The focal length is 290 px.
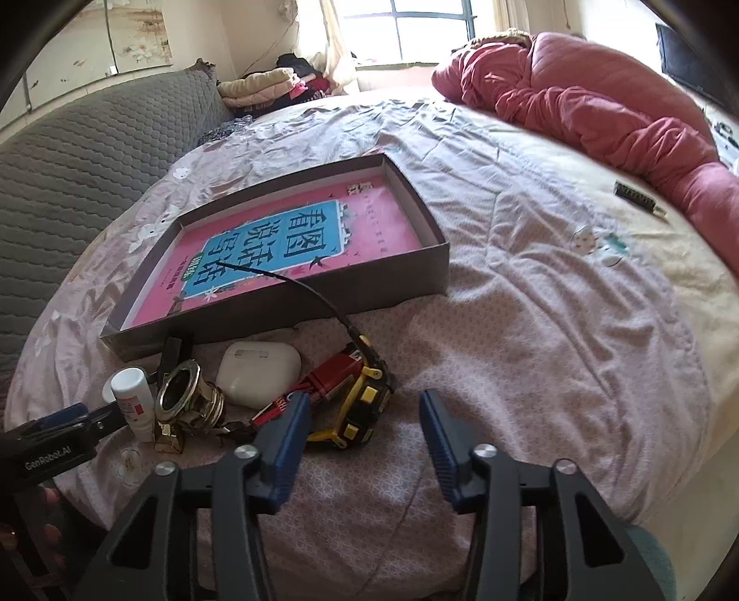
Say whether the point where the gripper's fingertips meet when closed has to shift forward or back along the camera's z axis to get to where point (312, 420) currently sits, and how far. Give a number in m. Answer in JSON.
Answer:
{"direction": "forward", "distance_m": 0.019}

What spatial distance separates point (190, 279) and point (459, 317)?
261 millimetres

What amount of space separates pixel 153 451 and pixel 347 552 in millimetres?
145

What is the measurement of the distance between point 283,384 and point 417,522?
105mm

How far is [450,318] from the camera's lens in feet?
0.539

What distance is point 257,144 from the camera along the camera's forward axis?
61.5cm

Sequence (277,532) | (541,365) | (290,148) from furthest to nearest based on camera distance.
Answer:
1. (290,148)
2. (541,365)
3. (277,532)

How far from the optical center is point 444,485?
74 millimetres

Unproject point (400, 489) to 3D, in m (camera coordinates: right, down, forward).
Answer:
(0.015, 0.075, 0.113)

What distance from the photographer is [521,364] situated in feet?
0.456

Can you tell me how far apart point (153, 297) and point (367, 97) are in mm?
1250

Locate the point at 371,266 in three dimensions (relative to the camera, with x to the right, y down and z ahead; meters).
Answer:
(0.003, -0.033, 0.163)

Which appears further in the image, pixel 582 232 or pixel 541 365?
pixel 582 232

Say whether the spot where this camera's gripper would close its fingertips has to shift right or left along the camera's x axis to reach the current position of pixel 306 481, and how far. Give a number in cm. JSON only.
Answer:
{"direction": "left", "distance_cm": 3.0}

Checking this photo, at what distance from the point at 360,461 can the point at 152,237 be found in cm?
49.0

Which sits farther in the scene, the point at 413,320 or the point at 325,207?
the point at 325,207

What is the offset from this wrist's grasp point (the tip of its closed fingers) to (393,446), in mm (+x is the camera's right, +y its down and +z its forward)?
(12, 23, 0)

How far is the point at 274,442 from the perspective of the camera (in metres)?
0.082

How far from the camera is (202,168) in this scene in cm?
59.1

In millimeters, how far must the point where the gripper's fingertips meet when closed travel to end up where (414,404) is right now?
27

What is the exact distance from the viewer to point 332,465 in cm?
12.5

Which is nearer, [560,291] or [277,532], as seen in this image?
[277,532]

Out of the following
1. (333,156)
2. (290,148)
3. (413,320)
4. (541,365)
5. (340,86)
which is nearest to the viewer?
(541,365)

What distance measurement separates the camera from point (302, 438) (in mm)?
99

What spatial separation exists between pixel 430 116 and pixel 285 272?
0.623 m

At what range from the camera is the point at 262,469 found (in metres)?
0.071

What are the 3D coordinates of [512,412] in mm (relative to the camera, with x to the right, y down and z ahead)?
(76, 46, 129)
